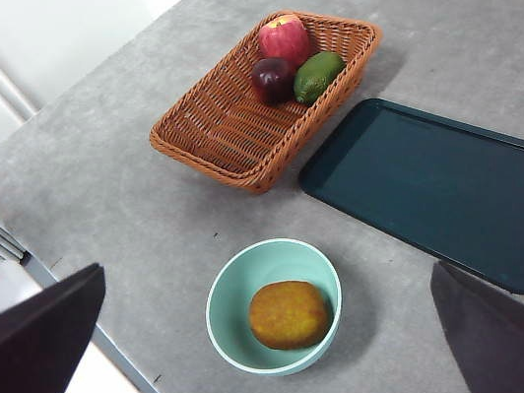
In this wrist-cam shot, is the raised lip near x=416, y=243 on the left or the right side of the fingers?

right

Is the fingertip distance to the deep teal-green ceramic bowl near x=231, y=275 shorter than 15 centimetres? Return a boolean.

false

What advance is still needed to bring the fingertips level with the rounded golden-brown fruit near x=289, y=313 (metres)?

0.210 metres

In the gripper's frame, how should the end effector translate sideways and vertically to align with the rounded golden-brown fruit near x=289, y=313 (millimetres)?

right 18 millimetres; down 184 millimetres

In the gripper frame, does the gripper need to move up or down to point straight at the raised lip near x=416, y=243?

down

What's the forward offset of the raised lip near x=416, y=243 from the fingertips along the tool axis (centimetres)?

27.3 centimetres

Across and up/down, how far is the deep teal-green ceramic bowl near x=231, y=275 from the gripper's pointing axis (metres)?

left 0.035 metres; down 0.177 metres

